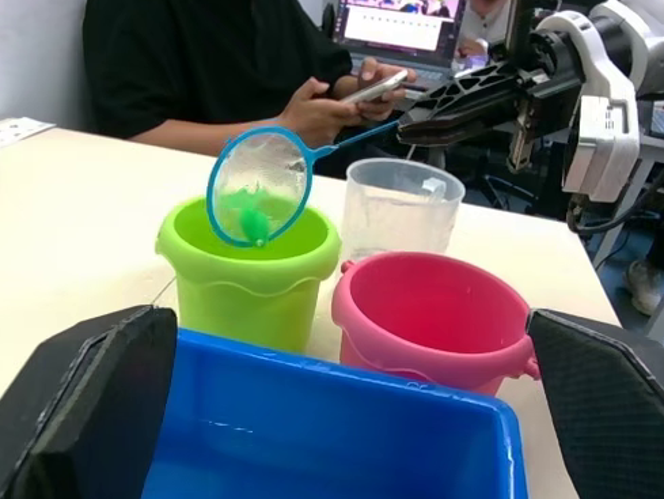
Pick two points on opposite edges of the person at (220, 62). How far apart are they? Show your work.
Physical size ≈ 46.2 cm
Edge pixels: (84, 62), (378, 62)
Size in the image = 378 - 84 = 294 px
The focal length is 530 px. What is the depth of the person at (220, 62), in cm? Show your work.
Distance = focal length * physical size / size in the image = 530 * 46.2 / 294 = 83.3 cm
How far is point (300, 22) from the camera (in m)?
1.003
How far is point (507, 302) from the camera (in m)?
0.306
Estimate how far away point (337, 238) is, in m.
0.336
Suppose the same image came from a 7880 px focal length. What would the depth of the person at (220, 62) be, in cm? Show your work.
Distance = focal length * physical size / size in the image = 7880 * 46.2 / 294 = 1238.3 cm
